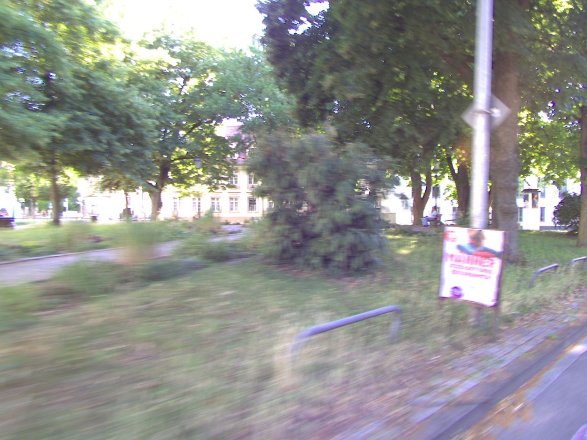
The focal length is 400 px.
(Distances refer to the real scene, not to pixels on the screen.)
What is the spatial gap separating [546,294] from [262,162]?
209 inches

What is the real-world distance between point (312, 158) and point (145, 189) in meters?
23.6

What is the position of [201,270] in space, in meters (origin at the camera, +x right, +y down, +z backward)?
(-1.38, 0.73, -5.91)

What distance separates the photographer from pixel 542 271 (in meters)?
8.85

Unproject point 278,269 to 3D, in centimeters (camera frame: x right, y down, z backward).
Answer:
(-25, 80, -670)

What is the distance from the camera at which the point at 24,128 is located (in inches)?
478

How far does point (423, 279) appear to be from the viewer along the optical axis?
725 cm

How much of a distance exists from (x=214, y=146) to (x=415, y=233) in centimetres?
1855

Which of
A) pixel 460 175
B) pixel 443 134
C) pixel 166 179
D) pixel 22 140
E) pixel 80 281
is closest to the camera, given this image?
pixel 80 281

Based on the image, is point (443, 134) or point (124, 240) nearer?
point (124, 240)

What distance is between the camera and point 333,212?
6649 millimetres

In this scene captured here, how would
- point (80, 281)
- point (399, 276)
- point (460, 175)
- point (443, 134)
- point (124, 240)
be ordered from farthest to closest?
point (460, 175)
point (443, 134)
point (399, 276)
point (124, 240)
point (80, 281)

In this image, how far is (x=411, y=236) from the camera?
13.0 meters

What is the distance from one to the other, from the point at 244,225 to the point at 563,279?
769 cm

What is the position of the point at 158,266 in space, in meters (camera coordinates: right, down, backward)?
(-1.91, 0.64, -5.57)

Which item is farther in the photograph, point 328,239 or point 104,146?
point 104,146

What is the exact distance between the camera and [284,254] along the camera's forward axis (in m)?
7.22

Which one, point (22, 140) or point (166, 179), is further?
point (166, 179)

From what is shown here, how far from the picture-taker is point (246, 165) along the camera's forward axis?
711cm

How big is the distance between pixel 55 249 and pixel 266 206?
4.97 metres

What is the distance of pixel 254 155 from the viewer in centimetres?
730

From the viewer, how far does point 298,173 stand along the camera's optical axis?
7.28m

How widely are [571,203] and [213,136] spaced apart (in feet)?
88.1
